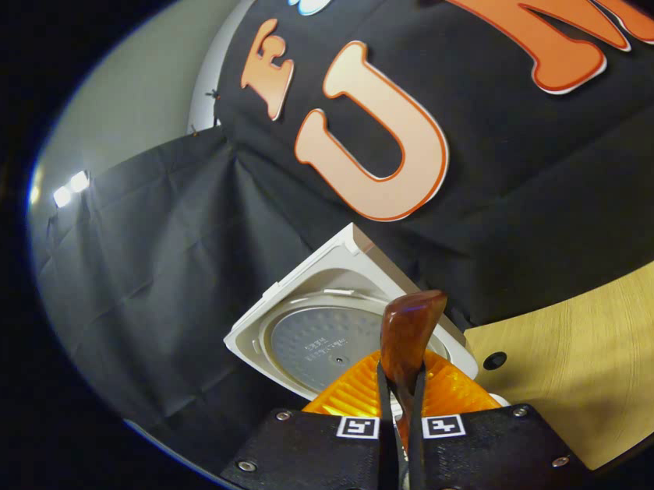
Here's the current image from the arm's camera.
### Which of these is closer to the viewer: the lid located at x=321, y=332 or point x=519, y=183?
I'd say the lid located at x=321, y=332.

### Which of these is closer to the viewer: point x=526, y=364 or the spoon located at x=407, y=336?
I'd say the spoon located at x=407, y=336.

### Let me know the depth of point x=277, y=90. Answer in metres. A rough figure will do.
The depth is 0.51 metres.

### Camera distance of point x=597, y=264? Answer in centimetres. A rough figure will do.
Point x=597, y=264 sits about 25 centimetres away.

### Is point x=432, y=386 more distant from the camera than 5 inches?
No

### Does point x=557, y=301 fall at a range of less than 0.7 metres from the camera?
Yes

